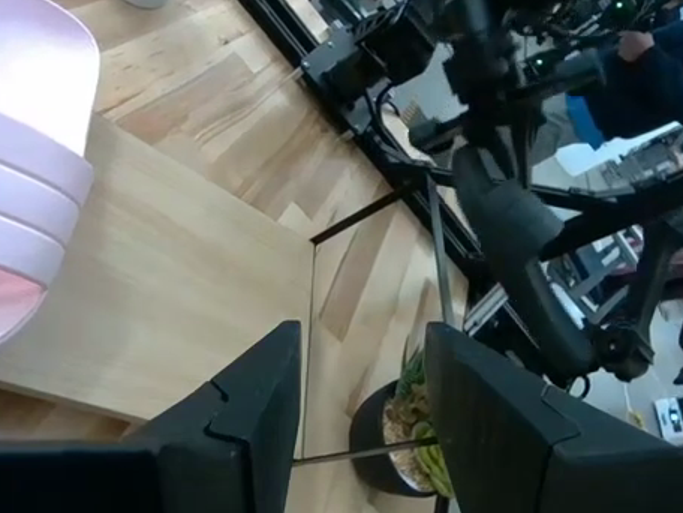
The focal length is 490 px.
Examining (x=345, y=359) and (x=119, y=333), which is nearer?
(x=119, y=333)

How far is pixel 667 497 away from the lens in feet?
0.13

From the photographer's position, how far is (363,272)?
0.59 metres

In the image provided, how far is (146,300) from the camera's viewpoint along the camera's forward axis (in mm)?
308

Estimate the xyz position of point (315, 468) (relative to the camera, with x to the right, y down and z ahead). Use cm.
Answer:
(-2.3, 18.4, 41.6)

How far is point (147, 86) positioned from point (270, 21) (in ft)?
0.88

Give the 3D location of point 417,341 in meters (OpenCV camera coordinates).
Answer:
(0.095, 0.107, 0.614)

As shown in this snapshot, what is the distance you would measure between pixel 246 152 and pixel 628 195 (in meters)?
0.49

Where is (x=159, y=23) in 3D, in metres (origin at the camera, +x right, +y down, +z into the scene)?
(-0.193, -0.247, 0.509)

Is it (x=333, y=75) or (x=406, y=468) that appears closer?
(x=406, y=468)

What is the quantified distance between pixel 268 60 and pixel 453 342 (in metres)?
0.62

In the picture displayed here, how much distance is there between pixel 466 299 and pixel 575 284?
2452 mm

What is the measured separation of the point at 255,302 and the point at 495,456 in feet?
1.05

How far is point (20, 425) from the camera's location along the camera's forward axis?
271 mm

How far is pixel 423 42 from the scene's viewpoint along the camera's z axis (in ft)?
1.97

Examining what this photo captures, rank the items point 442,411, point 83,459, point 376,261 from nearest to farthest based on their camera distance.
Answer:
point 83,459 < point 442,411 < point 376,261

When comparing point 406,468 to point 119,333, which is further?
point 406,468

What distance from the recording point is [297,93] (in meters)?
0.65

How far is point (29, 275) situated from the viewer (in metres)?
0.23

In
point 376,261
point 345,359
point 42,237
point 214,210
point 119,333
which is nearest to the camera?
point 42,237

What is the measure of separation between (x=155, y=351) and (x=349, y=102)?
1.627 ft

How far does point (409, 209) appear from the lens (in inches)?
29.71

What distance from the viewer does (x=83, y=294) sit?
0.919ft
